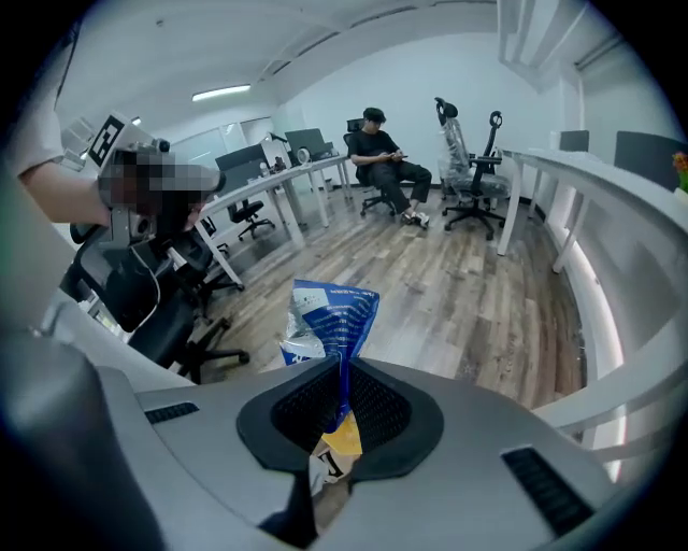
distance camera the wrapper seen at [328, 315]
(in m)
0.115 m
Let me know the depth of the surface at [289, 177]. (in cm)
138.1 cm
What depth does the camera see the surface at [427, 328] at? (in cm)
72.5 cm
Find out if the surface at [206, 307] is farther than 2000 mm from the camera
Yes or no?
no
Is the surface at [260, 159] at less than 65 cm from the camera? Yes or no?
no
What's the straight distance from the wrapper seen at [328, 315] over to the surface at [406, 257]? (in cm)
118.0 cm
